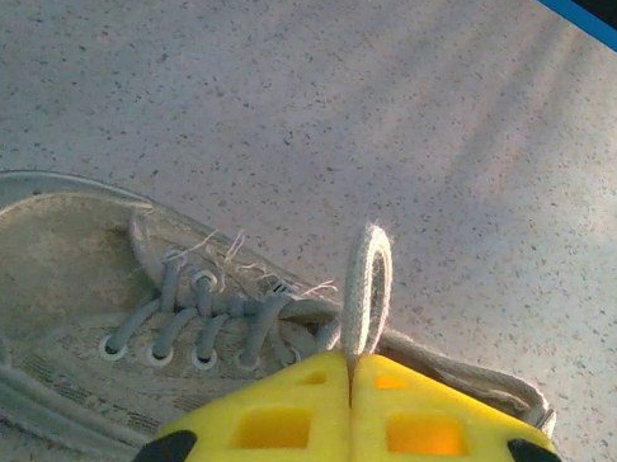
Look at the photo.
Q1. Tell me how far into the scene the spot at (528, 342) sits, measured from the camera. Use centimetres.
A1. 27.7 cm

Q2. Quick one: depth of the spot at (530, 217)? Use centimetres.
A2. 33.2 cm

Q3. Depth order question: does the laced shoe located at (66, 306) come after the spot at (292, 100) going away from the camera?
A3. nope

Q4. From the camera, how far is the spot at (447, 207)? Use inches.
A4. 12.4 in

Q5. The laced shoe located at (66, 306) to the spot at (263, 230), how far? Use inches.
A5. 4.2 in

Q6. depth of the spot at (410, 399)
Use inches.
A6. 2.9 in

